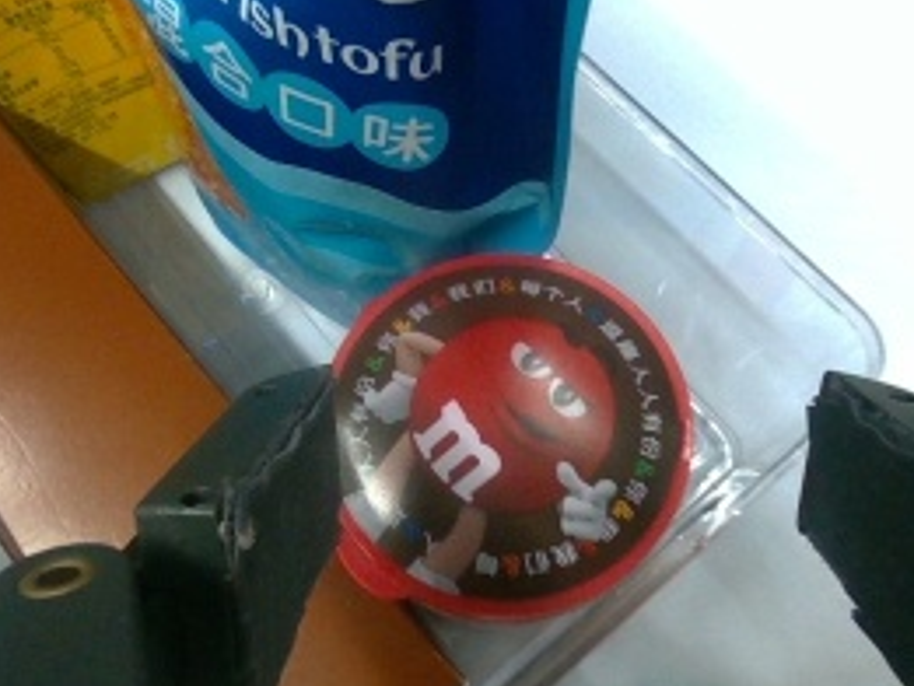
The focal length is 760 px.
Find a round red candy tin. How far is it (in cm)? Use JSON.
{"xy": [516, 418], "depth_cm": 12.5}
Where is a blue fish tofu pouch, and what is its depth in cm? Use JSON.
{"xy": [376, 82], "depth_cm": 11.1}
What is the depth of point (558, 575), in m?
0.119
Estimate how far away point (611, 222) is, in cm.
23.5
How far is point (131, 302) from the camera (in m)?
0.156
